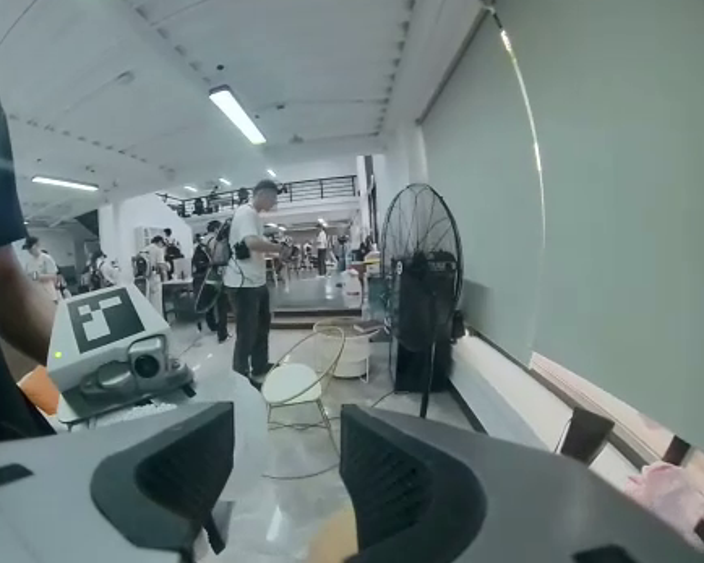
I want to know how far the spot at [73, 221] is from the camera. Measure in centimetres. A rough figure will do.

313 cm

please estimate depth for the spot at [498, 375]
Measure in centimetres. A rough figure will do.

140 cm

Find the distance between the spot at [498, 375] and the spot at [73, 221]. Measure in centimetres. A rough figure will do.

736 cm

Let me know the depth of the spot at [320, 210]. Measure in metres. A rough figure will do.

5.01 m

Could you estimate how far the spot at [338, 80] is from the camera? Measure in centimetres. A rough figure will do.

220 cm

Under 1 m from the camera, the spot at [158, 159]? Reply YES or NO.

NO

